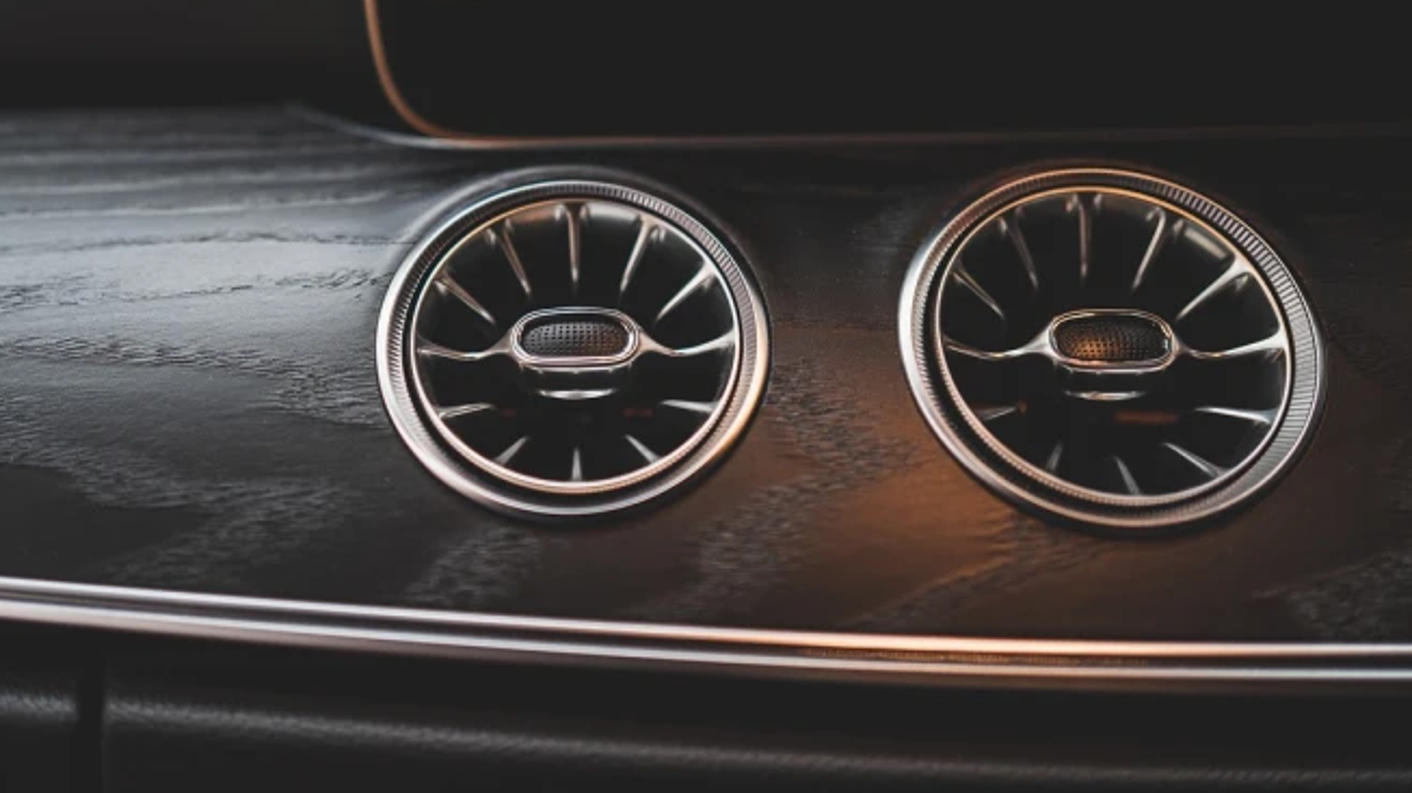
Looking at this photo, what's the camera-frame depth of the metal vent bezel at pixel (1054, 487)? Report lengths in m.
0.267
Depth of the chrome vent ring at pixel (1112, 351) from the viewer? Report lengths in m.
0.278
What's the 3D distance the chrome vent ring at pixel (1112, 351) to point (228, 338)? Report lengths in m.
0.176
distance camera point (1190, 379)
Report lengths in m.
0.282
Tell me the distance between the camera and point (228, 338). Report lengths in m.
0.291
